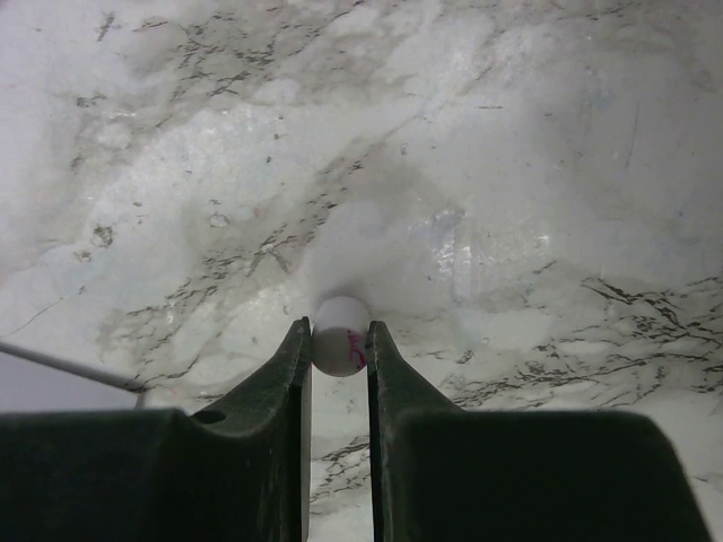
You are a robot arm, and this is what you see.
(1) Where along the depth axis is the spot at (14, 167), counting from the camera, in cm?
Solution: 14.6 cm
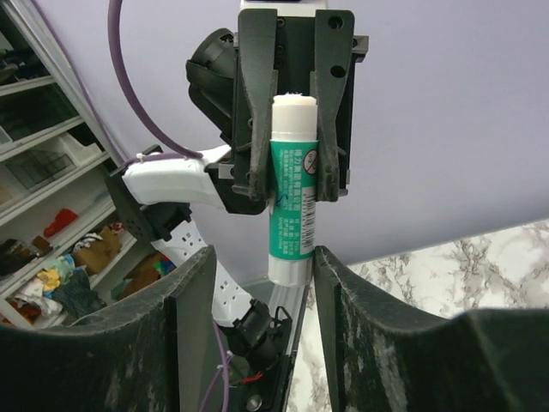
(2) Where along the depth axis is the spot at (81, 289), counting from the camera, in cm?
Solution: 197.6 cm
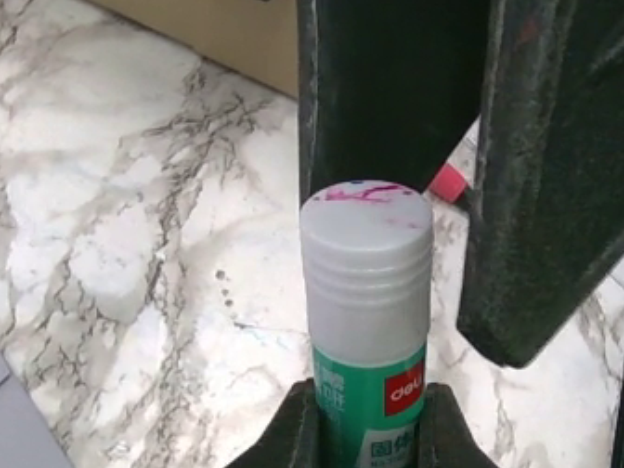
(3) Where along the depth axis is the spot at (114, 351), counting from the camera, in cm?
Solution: 41.5 cm
